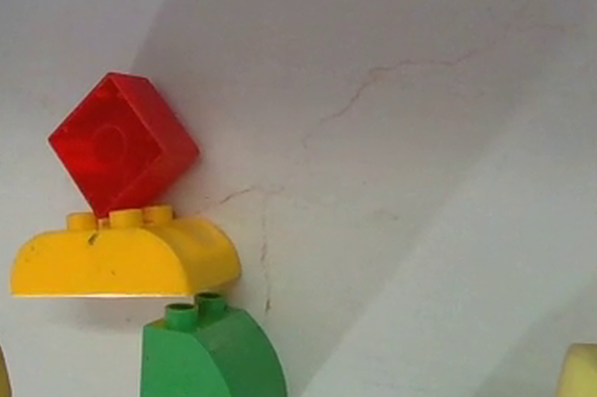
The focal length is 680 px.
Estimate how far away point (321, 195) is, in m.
0.198
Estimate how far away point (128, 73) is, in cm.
22.6
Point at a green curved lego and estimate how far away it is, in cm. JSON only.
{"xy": [211, 375], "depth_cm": 17.7}
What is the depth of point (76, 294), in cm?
19.4
